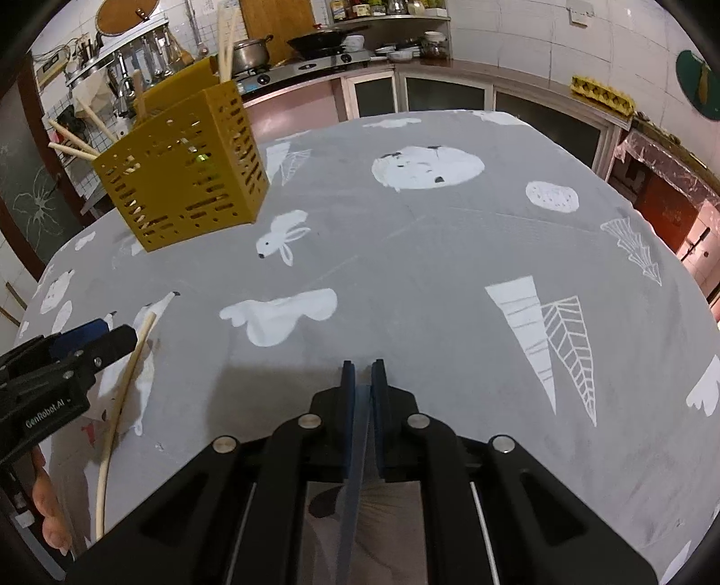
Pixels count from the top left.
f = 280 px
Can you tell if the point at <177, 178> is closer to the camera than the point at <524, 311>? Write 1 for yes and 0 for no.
0

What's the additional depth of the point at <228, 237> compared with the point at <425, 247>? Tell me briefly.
4.2 centimeters more distance.

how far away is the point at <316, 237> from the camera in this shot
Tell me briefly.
About 19.9 centimeters from the camera.

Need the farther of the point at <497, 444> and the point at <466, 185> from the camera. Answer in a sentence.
The point at <466, 185> is further.

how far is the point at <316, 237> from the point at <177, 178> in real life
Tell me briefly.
~14.0 centimeters

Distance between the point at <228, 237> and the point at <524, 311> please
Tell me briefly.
Somewhere around 23.2 centimeters.

